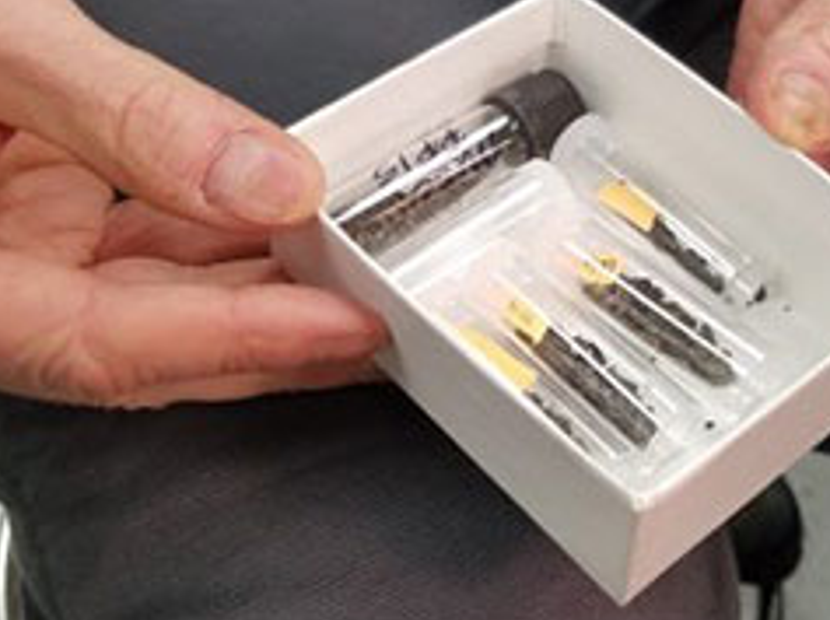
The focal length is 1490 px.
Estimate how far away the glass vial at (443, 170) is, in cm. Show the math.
Edges: (346, 234), (575, 86)
Real size ~ 9.0 cm
Size in the image = sqrt((575 - 346)**2 + (234 - 86)**2) = 273 px
Distance = focal length * real size / size in the image = 1490 * 9.0 / 273 = 49.1 cm
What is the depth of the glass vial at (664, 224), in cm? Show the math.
Edges: (566, 129), (753, 305)
Real size ~ 8.7 cm
Size in the image = sqrt((753 - 566)**2 + (305 - 129)**2) = 257 px
Distance = focal length * real size / size in the image = 1490 * 8.7 / 257 = 50.4 cm
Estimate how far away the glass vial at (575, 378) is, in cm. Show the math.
Edges: (509, 301), (654, 437)
Real size ~ 6.4 cm
Size in the image = sqrt((654 - 509)**2 + (437 - 301)**2) = 199 px
Distance = focal length * real size / size in the image = 1490 * 6.4 / 199 = 47.9 cm
